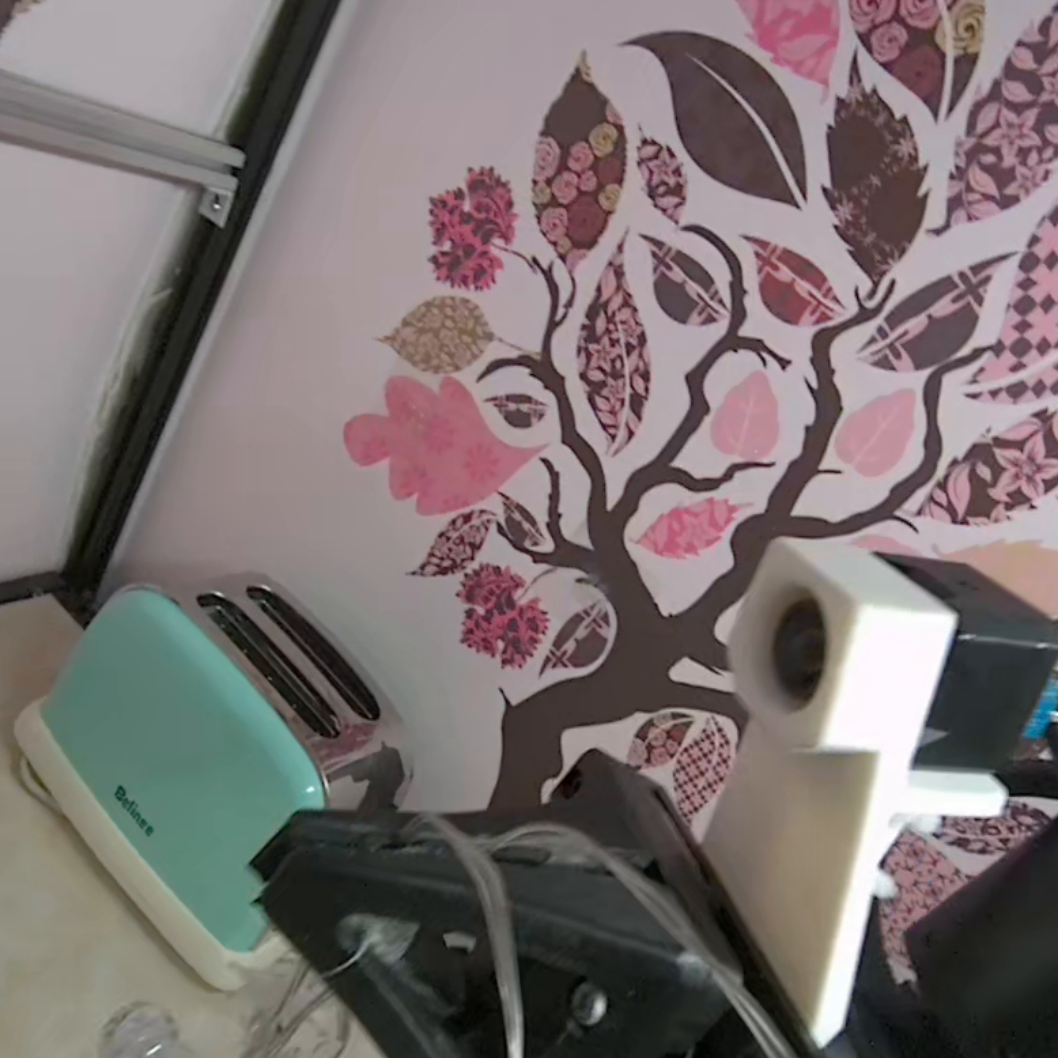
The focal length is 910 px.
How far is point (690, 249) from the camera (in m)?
0.65
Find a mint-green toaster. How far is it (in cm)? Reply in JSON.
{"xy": [208, 720], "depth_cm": 66.4}
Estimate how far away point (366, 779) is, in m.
0.71
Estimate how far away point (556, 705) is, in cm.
76.8
